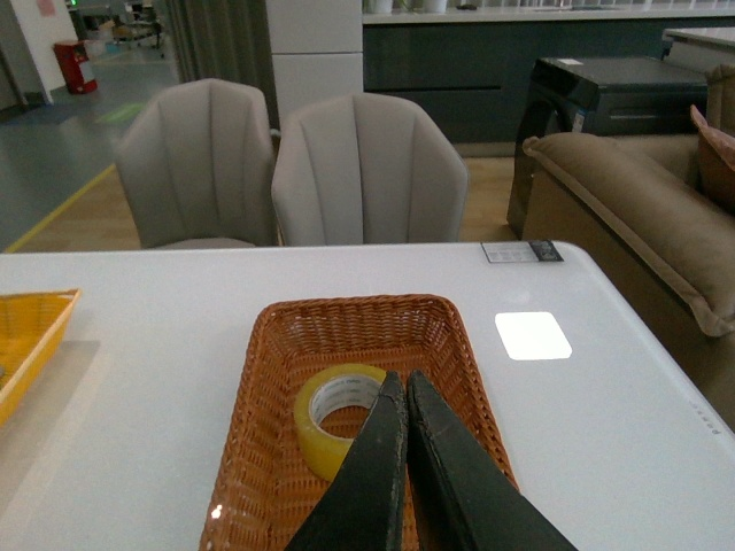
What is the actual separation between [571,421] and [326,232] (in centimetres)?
77.7

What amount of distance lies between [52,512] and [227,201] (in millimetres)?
1103

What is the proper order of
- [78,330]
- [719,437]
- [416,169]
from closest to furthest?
[719,437] < [78,330] < [416,169]

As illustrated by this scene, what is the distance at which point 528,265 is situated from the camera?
798mm

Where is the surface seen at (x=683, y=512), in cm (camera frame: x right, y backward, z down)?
(30.3, -43.3, 22.2)

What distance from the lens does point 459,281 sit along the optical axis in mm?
755

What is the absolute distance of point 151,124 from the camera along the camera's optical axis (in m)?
1.33

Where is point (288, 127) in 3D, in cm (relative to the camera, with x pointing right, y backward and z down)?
(-18.5, -107.4, -35.9)

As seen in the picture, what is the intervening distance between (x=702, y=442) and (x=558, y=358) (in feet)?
0.56

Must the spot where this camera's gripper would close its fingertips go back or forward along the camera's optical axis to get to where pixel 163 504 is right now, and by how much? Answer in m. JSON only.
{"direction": "forward", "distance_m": 0.332}

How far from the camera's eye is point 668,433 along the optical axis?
507mm

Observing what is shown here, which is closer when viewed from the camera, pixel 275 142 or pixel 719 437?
pixel 719 437

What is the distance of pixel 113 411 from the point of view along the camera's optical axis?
0.53 meters

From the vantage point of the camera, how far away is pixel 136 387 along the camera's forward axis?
1.838 feet

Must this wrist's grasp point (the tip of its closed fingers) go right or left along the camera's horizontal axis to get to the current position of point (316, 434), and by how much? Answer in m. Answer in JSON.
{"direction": "left", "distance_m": 0.054}

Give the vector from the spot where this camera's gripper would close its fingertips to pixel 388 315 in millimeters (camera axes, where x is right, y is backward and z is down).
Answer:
(19, -479, 21)

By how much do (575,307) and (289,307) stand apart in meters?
0.43

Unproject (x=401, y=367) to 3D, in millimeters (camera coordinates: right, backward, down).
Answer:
(41, -554, 106)

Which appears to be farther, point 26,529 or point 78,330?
point 78,330

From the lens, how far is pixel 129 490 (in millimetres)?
447

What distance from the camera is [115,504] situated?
435 millimetres

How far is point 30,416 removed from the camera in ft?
1.72

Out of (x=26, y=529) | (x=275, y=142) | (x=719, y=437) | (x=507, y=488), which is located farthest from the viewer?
(x=275, y=142)

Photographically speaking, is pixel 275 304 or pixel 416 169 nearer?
pixel 275 304

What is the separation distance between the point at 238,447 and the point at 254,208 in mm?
1040

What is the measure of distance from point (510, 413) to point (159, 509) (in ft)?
1.23

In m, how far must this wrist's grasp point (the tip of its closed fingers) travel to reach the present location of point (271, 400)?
0.42
